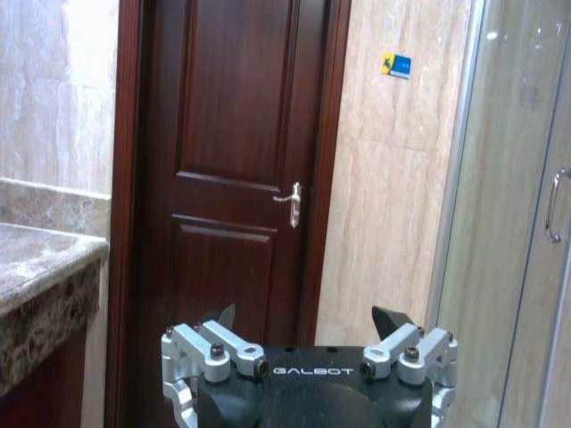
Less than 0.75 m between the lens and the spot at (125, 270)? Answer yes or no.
no
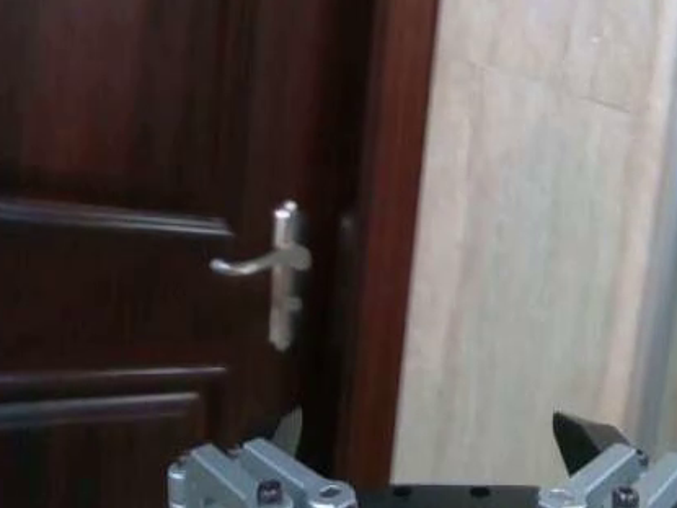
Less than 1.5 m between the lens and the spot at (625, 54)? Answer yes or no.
yes
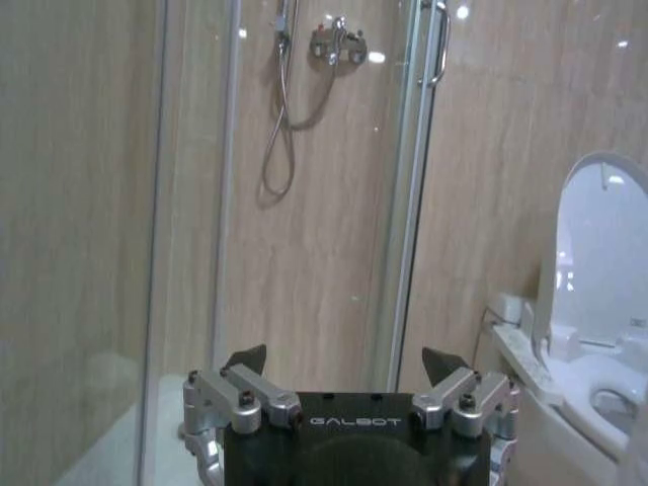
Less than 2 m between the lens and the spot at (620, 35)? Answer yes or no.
yes
